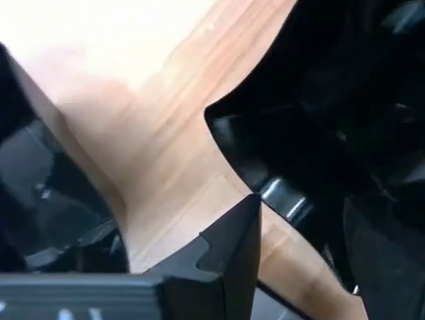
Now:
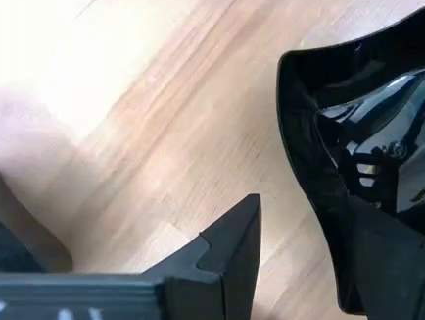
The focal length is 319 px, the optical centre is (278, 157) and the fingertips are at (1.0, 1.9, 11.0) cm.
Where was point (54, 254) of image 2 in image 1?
[111, 195]
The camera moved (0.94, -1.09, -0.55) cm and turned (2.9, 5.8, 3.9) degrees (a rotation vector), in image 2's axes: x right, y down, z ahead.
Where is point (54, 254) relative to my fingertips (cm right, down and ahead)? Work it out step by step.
Same point in image 1: (111, 195)
Lens distortion: small
Without the rotation = (111, 195) rotated by (-2.9, -5.8, -3.9) degrees = (70, 228)
Shift in y = 228 - 254 = -26 px
Pixels from centre = 228 - 157 = 71 px
Depth = (focal length * move down - pixels from centre * move ahead) / shift = (319 * (-1.09) - 71 * (-0.55)) / (-26) = (-347.71 - (-39.05)) / (-26) = -308.66 / (-26) = 11.9 cm
Right of the camera: about -8.5 cm
Down from the camera: about 3.7 cm
Offset = (right, down, depth) - fingertips = (-8.5, 3.7, 11.9) - (1.0, 1.9, 11.0) = (-9.5, 1.8, 0.9) cm
Between the fingers? no
